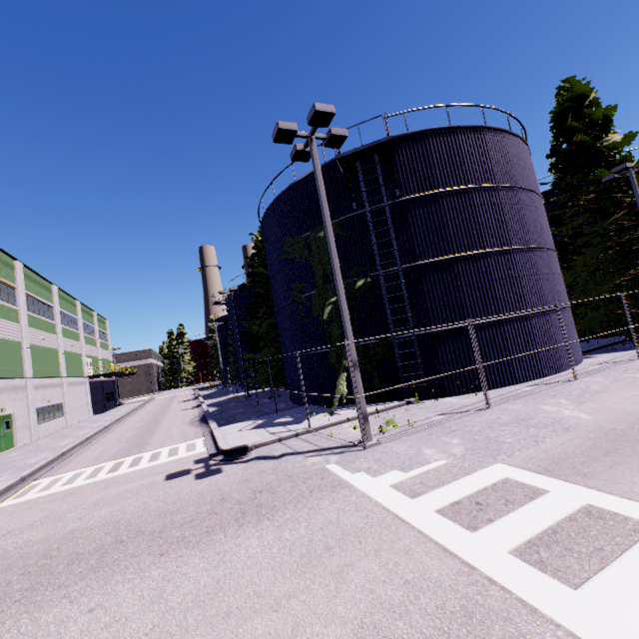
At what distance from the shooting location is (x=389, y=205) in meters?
14.9

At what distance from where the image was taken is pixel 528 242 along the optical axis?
1541 cm

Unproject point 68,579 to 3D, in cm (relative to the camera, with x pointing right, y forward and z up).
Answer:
(-435, 554, -451)

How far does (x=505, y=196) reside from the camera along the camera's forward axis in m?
15.3

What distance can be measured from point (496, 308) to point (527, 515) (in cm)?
1096

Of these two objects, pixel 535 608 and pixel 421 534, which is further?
pixel 421 534

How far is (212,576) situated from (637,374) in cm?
1578

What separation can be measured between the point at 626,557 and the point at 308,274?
48.8 feet

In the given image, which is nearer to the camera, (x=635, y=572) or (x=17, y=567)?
(x=635, y=572)

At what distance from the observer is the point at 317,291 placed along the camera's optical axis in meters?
16.7

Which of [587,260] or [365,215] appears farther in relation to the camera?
[587,260]

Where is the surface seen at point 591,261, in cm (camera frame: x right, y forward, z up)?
(1699, 1995, 365)

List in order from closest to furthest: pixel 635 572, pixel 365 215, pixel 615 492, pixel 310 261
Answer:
pixel 635 572 → pixel 615 492 → pixel 365 215 → pixel 310 261

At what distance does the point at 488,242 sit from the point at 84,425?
3794 cm

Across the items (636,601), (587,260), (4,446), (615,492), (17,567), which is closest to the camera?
(636,601)

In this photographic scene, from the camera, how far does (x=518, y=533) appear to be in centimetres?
462

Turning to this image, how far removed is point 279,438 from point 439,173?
13512 millimetres

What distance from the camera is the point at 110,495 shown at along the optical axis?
9.50 metres

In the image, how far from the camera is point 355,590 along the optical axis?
13.5 ft

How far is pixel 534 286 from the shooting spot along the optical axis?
15055mm

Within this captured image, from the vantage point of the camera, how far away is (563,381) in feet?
42.4

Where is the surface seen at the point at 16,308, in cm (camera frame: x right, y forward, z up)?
(-2481, 2616, 94)

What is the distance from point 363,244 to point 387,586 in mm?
13256
